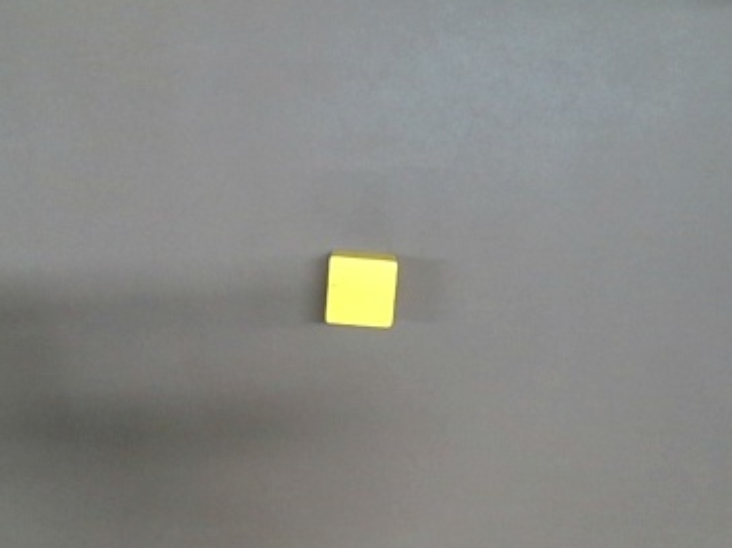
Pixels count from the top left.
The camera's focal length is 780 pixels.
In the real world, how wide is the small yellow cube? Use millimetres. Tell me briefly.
To grasp the small yellow cube, the gripper must open about 49 mm.
